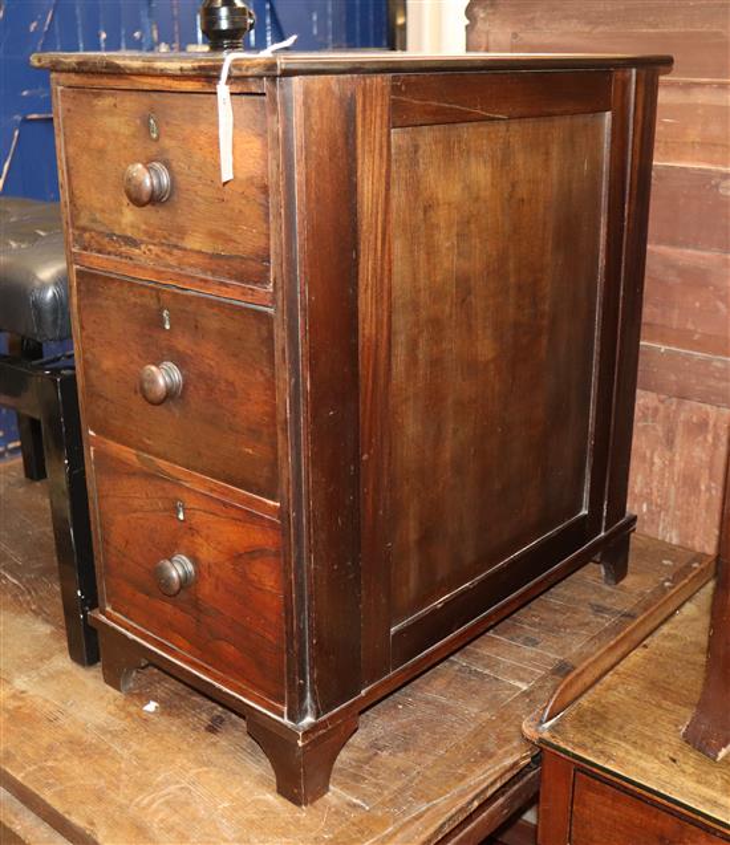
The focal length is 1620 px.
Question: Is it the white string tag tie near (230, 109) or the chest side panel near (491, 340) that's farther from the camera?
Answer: the chest side panel

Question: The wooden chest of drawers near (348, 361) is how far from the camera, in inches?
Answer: 63in

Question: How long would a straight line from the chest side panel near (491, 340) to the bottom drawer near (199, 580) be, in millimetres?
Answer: 411mm

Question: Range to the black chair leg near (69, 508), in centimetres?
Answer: 188cm

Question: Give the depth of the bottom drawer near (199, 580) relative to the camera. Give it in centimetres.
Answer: 174cm

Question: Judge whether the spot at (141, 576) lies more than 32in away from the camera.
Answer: yes

